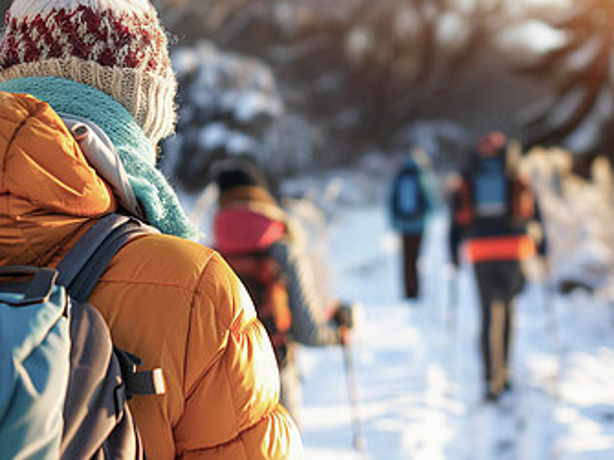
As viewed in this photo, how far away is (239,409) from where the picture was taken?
1.07m

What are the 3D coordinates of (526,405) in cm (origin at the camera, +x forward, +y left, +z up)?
(497, -166, -133)

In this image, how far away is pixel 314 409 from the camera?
4.62 meters

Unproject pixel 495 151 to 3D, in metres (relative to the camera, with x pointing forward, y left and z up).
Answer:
(5.53, -1.60, 0.67)

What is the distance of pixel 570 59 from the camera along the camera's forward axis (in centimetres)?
1679

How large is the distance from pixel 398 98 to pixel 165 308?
24.5 m

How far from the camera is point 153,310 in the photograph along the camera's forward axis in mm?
985

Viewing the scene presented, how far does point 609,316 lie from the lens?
7212 millimetres

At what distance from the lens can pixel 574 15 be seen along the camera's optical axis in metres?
16.7

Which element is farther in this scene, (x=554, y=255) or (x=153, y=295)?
(x=554, y=255)

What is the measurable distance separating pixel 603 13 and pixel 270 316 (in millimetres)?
16591

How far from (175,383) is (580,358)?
5.92 metres

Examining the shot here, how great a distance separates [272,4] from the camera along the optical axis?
774 inches

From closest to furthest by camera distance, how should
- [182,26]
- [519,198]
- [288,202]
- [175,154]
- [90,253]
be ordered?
[90,253] < [519,198] < [288,202] < [175,154] < [182,26]

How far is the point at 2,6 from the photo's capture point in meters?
8.43

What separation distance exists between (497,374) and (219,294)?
184 inches

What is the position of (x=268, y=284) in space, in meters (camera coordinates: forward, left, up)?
(3.01, 0.18, -0.25)

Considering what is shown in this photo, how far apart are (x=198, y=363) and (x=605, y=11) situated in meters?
18.2

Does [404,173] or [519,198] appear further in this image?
[404,173]

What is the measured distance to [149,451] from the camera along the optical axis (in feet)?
3.36

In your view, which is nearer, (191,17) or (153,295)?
(153,295)

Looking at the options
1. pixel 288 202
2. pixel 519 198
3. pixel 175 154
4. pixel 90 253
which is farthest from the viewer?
pixel 175 154

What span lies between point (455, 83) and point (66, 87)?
86.8 ft
